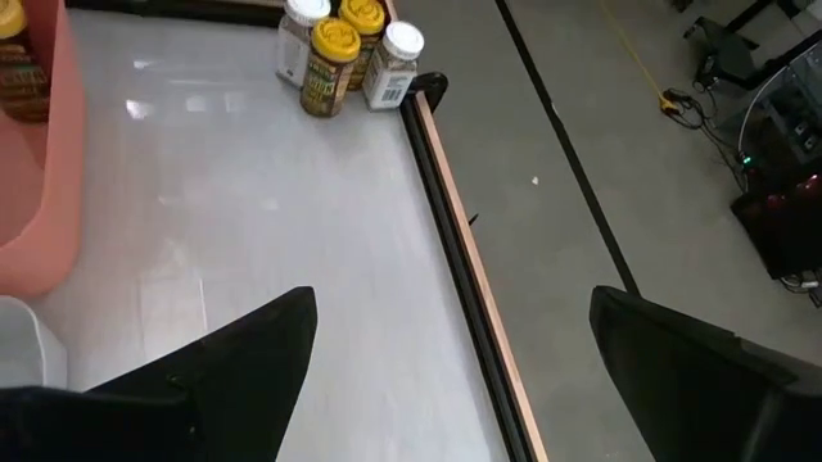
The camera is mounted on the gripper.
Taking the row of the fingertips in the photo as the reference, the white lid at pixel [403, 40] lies above it.
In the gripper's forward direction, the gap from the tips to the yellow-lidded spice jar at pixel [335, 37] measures 371 mm.
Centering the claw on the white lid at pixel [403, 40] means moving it 24 mm left and 93 mm up.
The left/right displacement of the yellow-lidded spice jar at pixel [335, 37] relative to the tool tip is 92 mm left.
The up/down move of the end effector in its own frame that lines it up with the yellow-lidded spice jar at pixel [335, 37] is 93 mm up.
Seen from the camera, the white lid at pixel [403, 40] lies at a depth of 460 mm.
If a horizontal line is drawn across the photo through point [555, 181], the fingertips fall below it.
